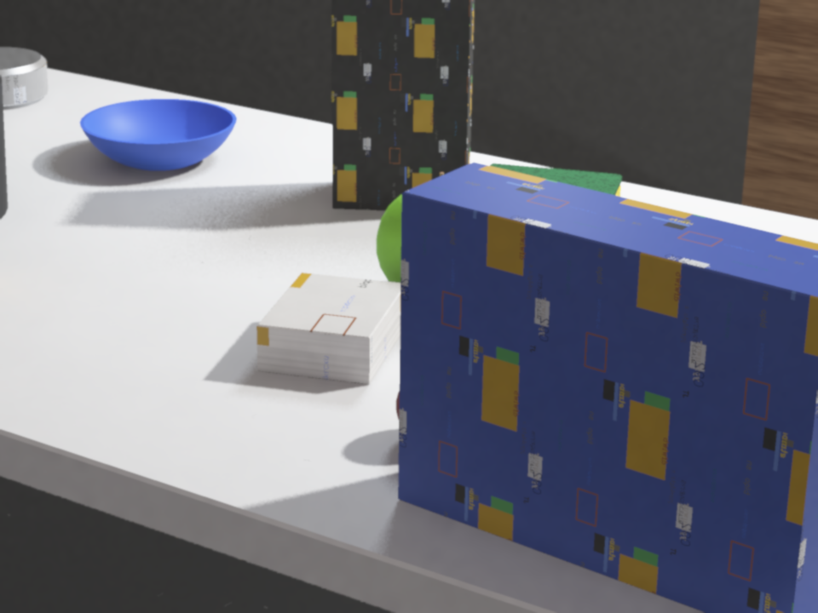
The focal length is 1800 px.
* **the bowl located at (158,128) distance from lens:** 1.454 m
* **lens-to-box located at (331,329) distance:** 1.038 m
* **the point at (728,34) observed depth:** 4.602 m
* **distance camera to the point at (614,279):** 0.792 m
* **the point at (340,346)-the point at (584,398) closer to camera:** the point at (584,398)
